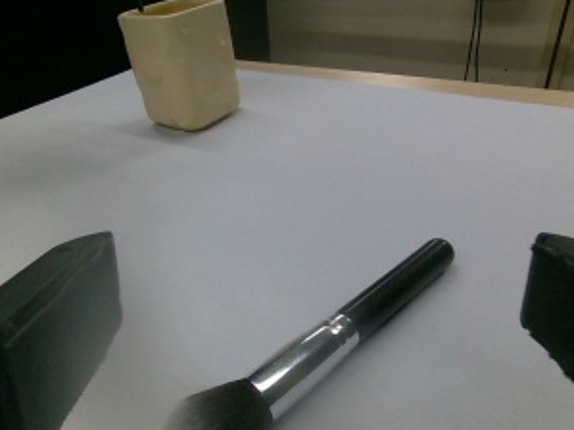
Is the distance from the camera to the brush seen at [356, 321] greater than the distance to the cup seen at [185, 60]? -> no
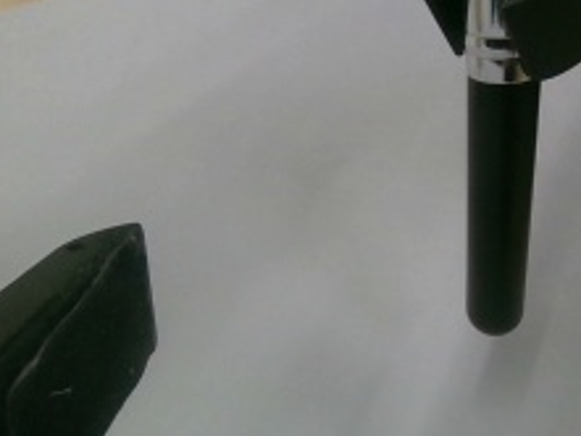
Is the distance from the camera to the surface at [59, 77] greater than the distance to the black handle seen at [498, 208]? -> yes
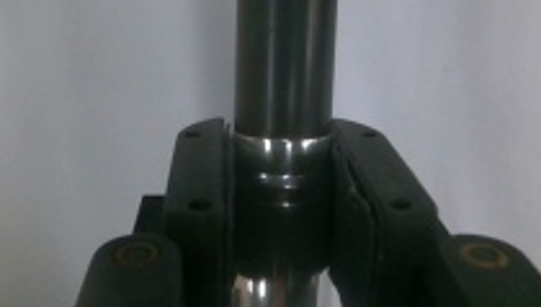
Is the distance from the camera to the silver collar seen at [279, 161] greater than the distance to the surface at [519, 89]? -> no
